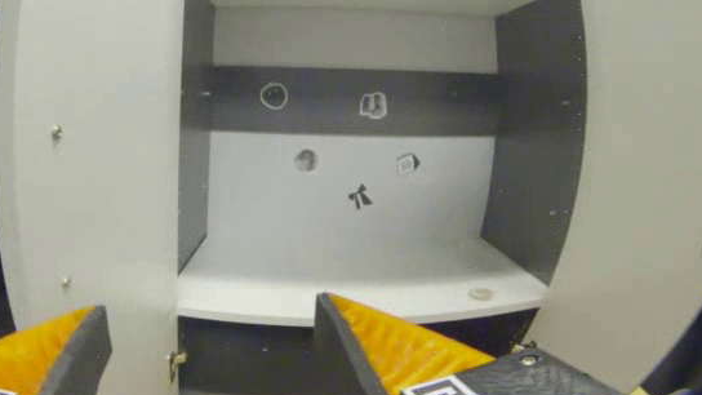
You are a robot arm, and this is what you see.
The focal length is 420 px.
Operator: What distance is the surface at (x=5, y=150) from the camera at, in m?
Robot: I'd estimate 0.134 m.
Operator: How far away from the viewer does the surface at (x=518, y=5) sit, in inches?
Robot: Looks like 22.5 in.
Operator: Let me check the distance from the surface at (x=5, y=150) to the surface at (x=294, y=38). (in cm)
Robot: Looks like 57.4 cm.
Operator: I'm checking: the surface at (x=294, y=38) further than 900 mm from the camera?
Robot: no
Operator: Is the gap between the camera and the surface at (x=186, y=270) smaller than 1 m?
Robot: yes
